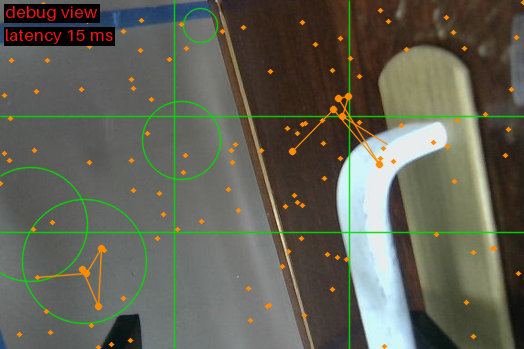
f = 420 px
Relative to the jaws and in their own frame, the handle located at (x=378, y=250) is 30 mm right, 38 mm up and 32 mm back.
